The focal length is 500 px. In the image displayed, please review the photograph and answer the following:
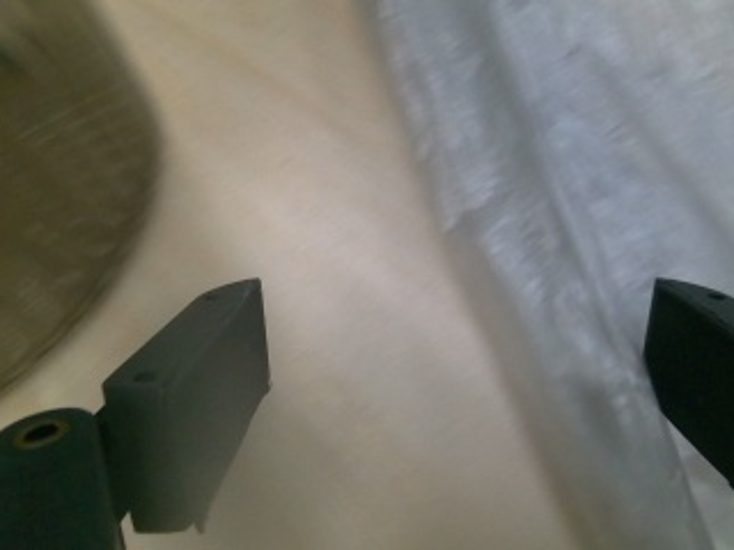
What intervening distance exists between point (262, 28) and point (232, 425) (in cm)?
16.6

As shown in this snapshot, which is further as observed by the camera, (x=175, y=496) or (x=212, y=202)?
(x=212, y=202)

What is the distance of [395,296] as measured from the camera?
0.454ft

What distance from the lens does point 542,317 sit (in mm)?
130

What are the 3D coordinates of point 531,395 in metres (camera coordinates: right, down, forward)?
(0.041, 0.030, 0.121)

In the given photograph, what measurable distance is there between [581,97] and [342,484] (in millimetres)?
142

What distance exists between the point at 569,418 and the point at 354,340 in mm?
58

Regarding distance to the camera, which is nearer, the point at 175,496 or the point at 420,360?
the point at 175,496

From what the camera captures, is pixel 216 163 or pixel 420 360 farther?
pixel 216 163

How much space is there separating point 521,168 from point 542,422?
78 mm

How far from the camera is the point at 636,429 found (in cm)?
11.4

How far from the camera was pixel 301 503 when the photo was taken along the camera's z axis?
0.384ft

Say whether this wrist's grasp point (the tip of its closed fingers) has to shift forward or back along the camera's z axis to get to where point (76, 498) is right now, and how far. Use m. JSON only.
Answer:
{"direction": "back", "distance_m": 0.059}

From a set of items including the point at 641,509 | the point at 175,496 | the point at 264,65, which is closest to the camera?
the point at 175,496

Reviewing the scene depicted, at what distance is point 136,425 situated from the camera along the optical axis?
2.56 inches

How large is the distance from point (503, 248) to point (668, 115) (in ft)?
0.247

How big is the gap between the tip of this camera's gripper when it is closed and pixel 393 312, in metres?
0.028

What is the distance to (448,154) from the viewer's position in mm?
159

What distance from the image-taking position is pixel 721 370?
0.236ft

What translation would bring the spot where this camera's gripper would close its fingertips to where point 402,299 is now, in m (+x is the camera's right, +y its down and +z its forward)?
(-0.008, -0.002, 0.027)

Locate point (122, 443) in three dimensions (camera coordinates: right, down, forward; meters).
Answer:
(-0.031, 0.022, 0.066)

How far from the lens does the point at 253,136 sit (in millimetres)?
172

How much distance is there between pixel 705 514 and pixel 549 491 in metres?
0.031

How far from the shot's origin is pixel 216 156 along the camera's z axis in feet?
0.556

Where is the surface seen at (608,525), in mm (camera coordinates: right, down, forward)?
(54, 56, 105)

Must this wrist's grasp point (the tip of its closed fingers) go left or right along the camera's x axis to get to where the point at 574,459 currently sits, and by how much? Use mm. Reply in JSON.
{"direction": "right", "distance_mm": 30}

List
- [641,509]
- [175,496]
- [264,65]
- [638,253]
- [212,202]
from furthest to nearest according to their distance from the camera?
1. [264,65]
2. [212,202]
3. [638,253]
4. [641,509]
5. [175,496]
